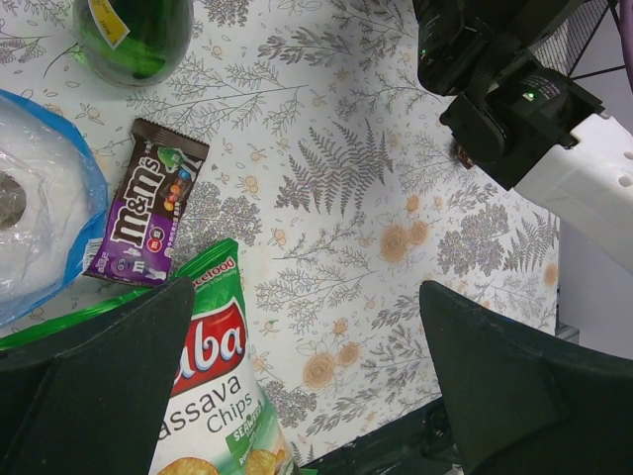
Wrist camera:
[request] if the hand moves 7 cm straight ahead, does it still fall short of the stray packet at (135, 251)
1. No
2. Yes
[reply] 2. Yes
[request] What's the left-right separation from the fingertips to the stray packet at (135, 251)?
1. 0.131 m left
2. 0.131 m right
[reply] 1. 0.131 m left
